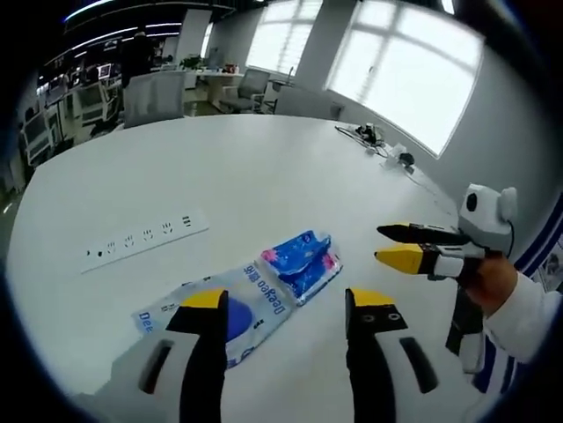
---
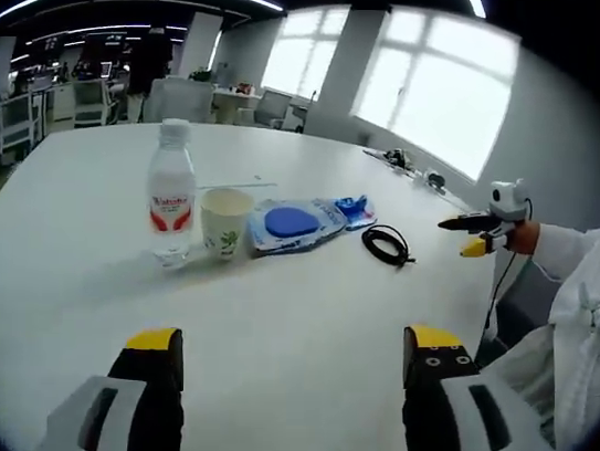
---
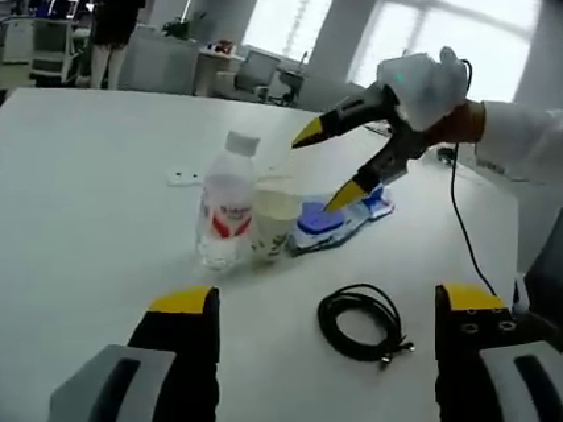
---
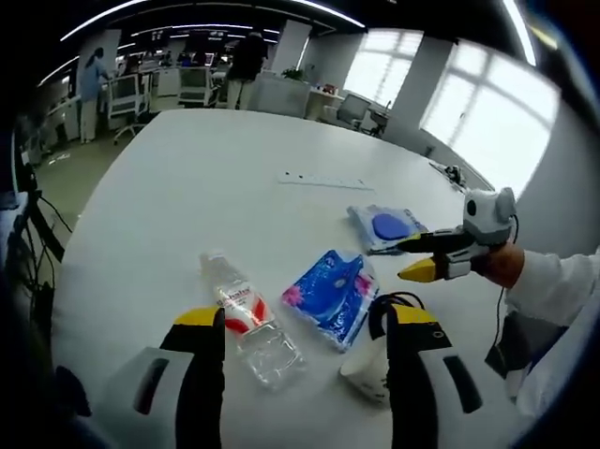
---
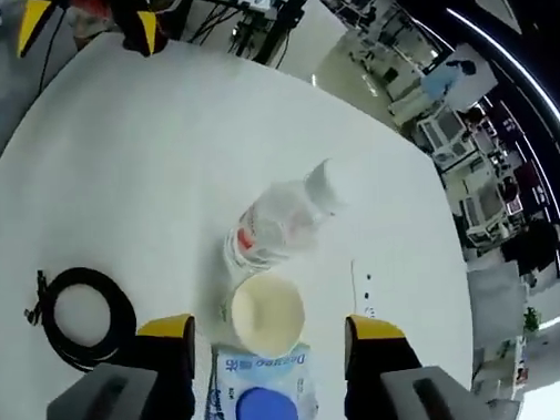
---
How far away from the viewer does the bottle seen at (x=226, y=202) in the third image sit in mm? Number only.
279
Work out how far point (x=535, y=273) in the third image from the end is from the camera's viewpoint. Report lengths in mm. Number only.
760
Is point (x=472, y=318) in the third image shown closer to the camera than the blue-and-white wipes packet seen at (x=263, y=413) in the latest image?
Yep
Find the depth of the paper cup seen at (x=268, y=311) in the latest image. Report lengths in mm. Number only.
189
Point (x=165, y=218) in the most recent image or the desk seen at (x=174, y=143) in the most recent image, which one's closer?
point (x=165, y=218) in the most recent image
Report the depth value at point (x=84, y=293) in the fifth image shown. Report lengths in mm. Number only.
165
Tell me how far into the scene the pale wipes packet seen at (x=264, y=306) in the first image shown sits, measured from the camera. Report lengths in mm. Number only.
239
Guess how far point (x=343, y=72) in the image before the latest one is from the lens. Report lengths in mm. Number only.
3584
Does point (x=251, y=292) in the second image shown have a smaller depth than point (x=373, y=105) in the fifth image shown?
Yep
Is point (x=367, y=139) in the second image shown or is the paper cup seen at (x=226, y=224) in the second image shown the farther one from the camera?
point (x=367, y=139) in the second image shown
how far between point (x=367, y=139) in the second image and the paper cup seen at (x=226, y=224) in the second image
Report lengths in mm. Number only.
2664
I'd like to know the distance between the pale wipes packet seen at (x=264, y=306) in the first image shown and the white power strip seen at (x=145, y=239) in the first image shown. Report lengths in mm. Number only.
237
